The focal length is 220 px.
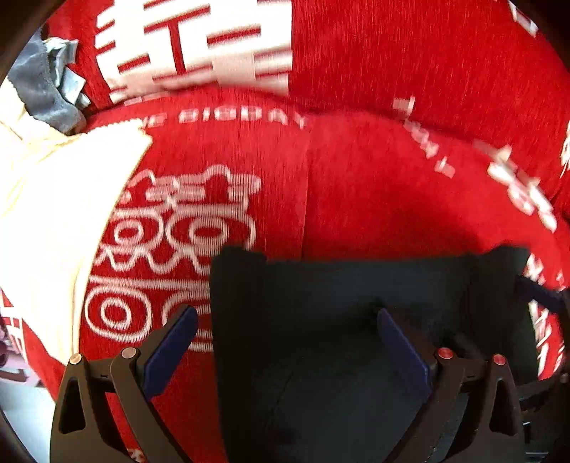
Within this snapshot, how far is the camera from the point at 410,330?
0.082 meters

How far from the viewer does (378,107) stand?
282 millimetres

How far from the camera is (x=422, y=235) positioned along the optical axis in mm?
188

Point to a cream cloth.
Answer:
(53, 213)

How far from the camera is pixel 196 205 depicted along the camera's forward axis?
0.625 feet

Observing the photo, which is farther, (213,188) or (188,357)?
(213,188)

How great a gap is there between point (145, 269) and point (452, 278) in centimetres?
22.9

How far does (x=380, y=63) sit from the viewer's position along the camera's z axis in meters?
0.210

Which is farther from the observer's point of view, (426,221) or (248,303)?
(426,221)

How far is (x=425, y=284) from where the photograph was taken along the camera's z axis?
11.0 cm

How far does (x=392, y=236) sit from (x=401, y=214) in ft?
0.098

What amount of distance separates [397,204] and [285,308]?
168 millimetres

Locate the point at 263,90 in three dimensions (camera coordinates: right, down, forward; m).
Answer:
(-0.037, -0.249, 0.296)

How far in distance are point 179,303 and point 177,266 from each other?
3.0 centimetres

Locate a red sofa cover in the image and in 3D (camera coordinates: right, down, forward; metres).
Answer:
(392,177), at (0.121, -0.075, 0.225)

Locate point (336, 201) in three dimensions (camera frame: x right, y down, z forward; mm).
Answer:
(51, -43, 220)

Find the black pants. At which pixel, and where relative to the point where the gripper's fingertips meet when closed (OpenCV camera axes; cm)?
[356, 320], offset (3.8, 0.7, -2.1)

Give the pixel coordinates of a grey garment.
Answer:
[46, 82]

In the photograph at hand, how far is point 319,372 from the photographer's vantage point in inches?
4.07

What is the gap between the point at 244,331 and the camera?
0.110 m

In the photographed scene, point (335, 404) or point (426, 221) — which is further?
point (426, 221)
